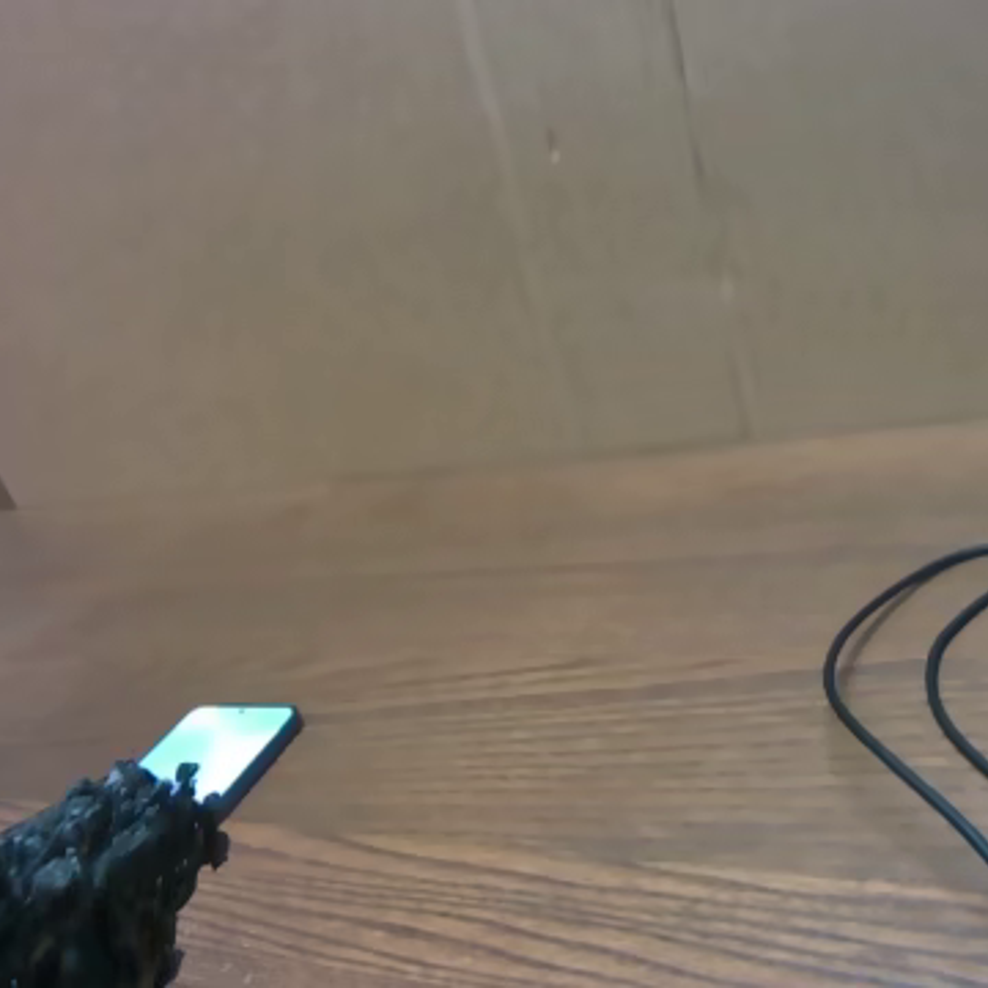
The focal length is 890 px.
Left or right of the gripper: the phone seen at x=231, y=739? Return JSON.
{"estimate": "left"}
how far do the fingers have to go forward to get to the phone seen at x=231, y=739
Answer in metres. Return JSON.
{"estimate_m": 0.282}
